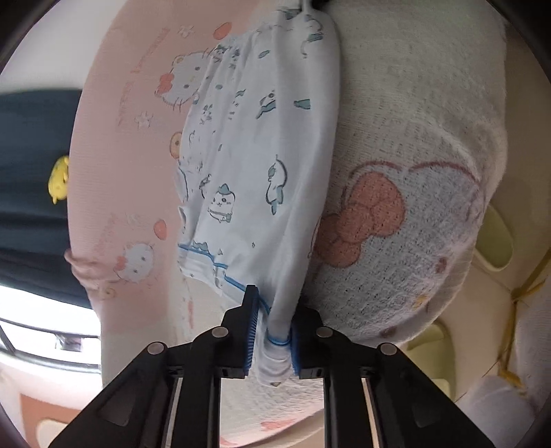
**Question:** Is it the surface at [128, 294] or the surface at [345, 70] that's farther from the camera? Reply in plain English.
**Answer:** The surface at [128, 294] is further.

**Question:** What is the distance between the camera and the surface at [418, 162]? Reply in plain English.
**Answer:** 2.5 in, roughly.

**Question:** Between the surface at [132, 200] and the surface at [197, 357], which is nearer the lens? Reply in plain English.
**Answer:** The surface at [197, 357] is nearer.

